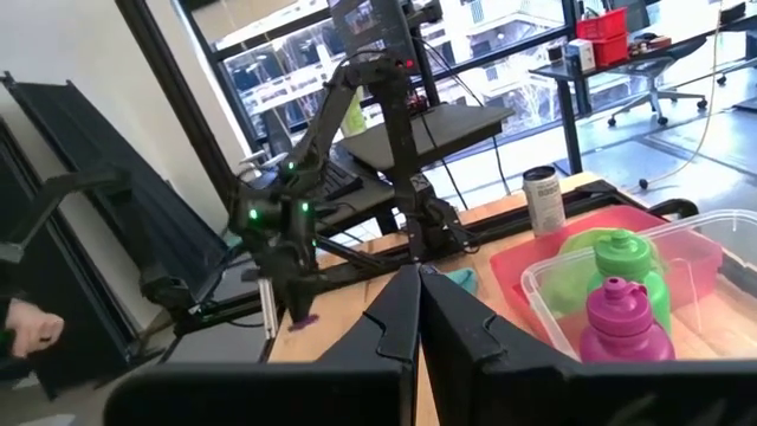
In the camera image, if the gripper moves a little to the right, is it moving toward or away from the green bottle at (623, 252)?
Answer:
toward
If this image is rotated 90 degrees clockwise, would the purple bottle at (623, 336) end up above or below the gripper?
Answer:
below
If this image were rotated 180 degrees, which side of the green bottle at (623, 252) would the gripper be on, right or left?
Answer:
right
A person stands in front of the camera, facing it. Which of their hands, right or left, is farther from the purple bottle at (623, 336)?
Answer:
right
